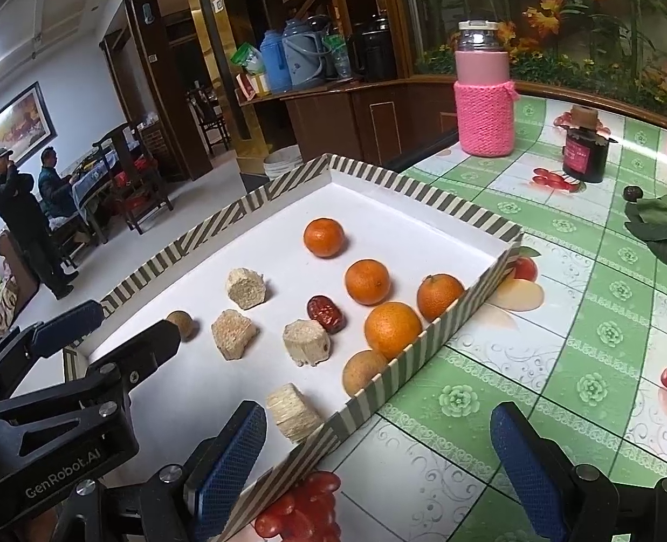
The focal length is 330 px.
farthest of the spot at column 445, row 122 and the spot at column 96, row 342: the spot at column 445, row 122
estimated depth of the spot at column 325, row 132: 147.8 cm
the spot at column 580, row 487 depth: 4.8 cm
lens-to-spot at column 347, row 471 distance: 14.6 cm
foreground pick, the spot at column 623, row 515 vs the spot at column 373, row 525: the spot at column 623, row 515
